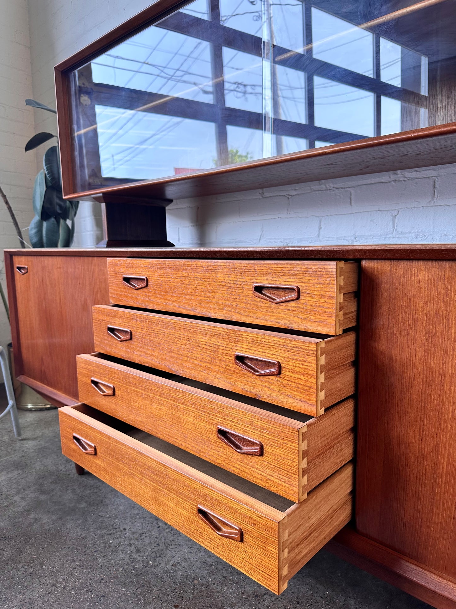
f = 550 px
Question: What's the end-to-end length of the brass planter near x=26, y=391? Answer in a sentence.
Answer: I'd say 0.33 meters.

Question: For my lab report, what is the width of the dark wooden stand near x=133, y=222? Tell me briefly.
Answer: 0.23 meters wide.

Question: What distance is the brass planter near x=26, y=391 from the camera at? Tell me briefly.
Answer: 2.50 meters from the camera.

